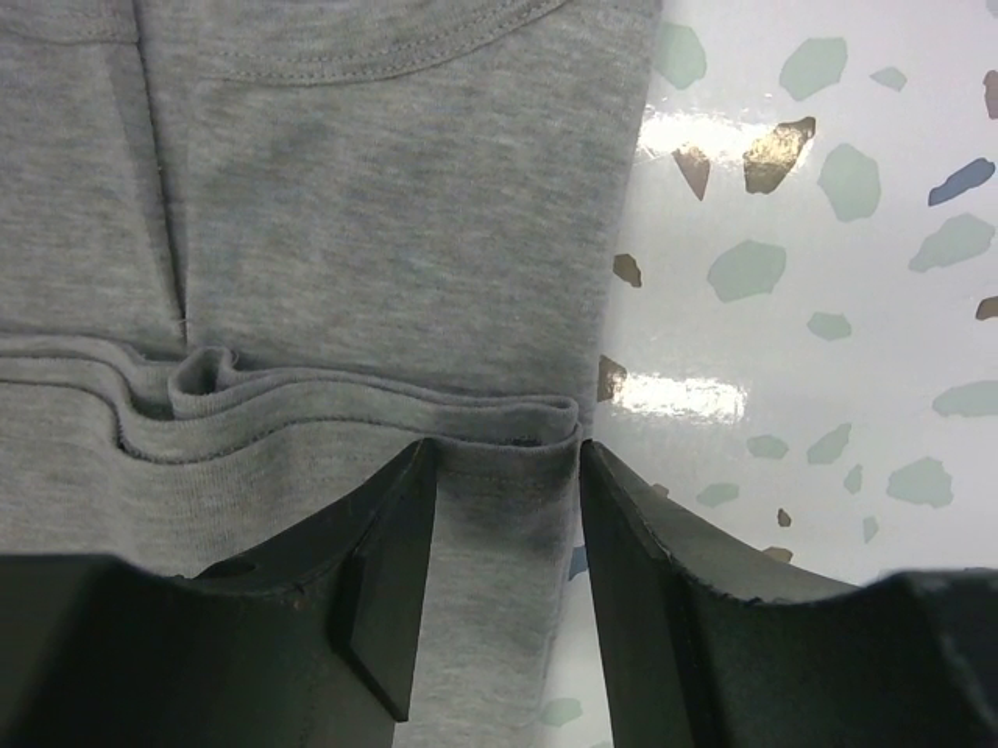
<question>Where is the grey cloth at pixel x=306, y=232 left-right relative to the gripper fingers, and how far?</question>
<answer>Probably 1.8in left.</answer>
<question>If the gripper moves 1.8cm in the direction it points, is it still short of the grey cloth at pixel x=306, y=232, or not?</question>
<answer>Yes</answer>
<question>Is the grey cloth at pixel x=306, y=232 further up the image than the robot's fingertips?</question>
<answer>Yes.</answer>
